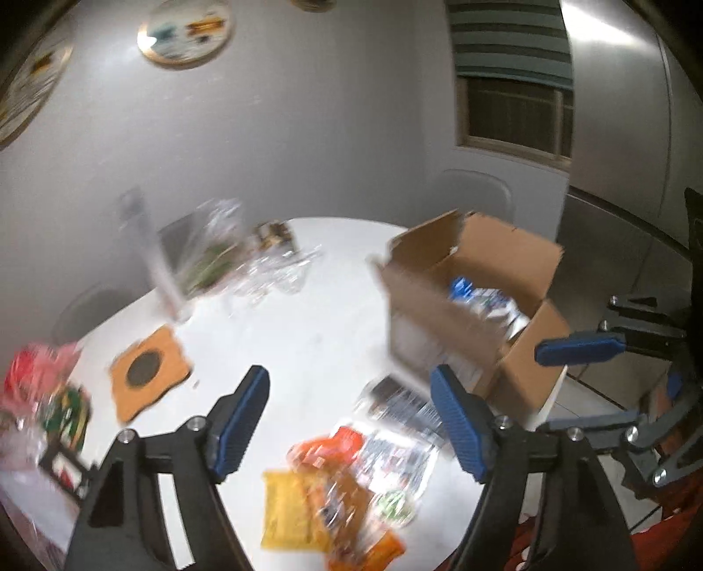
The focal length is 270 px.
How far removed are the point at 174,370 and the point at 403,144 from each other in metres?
1.82

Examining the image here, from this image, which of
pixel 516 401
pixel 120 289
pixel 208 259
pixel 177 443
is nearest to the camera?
pixel 177 443

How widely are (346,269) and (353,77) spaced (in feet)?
4.18

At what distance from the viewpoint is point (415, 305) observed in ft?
0.86

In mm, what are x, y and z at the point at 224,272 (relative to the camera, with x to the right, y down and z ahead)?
(-282, -55, 553)

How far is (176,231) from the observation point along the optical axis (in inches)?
33.98

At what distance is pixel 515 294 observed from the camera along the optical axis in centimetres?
31.3

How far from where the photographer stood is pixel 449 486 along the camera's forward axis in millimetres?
229

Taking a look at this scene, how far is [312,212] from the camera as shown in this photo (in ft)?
4.53

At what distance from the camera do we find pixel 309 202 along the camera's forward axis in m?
1.34

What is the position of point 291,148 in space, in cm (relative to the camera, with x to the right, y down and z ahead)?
(-28.3, -71.5, 113.4)

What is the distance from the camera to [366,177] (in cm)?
152.9

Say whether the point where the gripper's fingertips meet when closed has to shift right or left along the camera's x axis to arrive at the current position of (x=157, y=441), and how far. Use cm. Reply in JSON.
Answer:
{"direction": "left", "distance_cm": 6.6}

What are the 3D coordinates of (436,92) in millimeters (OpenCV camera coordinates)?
(603, -1439, 1418)

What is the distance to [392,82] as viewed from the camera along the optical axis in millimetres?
1290

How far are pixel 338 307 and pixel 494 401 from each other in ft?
1.01

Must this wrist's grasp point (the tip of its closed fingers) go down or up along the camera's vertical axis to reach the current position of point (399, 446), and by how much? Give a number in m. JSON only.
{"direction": "down", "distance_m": 0.140}

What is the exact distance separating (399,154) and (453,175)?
0.74 metres

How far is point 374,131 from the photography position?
1395 mm

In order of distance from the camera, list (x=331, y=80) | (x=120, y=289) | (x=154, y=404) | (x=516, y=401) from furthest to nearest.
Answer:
(x=331, y=80), (x=120, y=289), (x=154, y=404), (x=516, y=401)

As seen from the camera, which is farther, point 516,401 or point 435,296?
point 516,401

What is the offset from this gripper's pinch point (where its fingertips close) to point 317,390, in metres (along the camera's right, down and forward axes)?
(-0.046, 0.094, 0.223)

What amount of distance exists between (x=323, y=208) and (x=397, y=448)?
1.34m

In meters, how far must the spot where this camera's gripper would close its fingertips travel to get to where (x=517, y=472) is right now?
0.09

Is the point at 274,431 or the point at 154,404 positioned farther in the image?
the point at 154,404

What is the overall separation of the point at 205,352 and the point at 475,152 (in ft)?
6.31

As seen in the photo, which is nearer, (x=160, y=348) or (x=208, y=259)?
(x=160, y=348)
